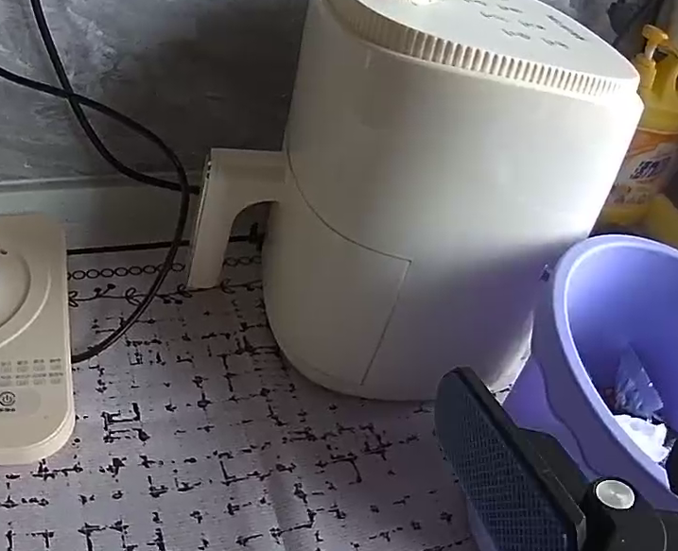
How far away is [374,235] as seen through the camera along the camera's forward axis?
31.5 centimetres

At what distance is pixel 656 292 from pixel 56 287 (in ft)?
1.366

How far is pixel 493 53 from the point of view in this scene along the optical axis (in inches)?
9.92

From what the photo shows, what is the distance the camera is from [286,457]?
0.362 m

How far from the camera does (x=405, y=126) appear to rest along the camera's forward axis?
0.274 m

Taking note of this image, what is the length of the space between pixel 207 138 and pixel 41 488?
0.306m

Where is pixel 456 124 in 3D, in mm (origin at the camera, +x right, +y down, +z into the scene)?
(58, -69, 267)

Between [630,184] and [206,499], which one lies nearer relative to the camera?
[206,499]

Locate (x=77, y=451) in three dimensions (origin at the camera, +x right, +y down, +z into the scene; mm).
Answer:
(-157, 114, 325)

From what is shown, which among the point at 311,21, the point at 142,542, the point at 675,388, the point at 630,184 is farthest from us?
the point at 630,184

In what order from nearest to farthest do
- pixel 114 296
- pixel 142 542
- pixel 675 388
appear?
1. pixel 142 542
2. pixel 675 388
3. pixel 114 296

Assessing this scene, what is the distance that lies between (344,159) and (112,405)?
0.218 meters

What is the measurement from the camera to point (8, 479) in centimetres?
29.6

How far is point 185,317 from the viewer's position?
1.421 ft

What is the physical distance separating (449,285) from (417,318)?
30 mm

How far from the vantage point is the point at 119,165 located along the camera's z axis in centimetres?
43.6

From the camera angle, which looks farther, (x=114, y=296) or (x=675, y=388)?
(x=114, y=296)

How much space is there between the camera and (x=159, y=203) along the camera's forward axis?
1.552 feet

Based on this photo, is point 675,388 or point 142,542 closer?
point 142,542

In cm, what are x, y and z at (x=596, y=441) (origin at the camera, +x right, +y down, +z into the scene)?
(11.2, 7.1, 22.4)

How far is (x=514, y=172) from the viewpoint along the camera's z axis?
287 mm

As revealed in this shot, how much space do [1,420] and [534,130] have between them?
0.334 metres
